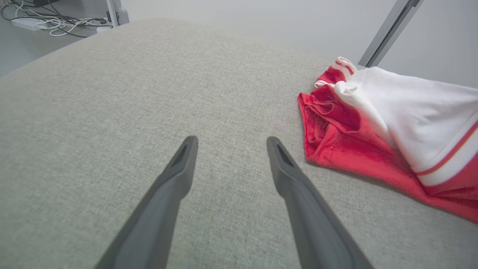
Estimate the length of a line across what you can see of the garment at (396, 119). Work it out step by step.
Physical size ≈ 9.0 cm
Edges: (383, 180), (407, 76)
Apparent size = √((407 − 383)² + (180 − 76)²) = 107 px
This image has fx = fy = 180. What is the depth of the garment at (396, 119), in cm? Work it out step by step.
Depth = focal length × physical size / apparent size = 180 × 9.0 / 107 = 15.1 cm
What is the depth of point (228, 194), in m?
0.139
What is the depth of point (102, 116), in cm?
17.2
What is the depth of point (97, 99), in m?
0.187
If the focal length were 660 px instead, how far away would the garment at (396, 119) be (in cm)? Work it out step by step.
Depth = focal length × physical size / apparent size = 660 × 9.0 / 107 = 55.5 cm
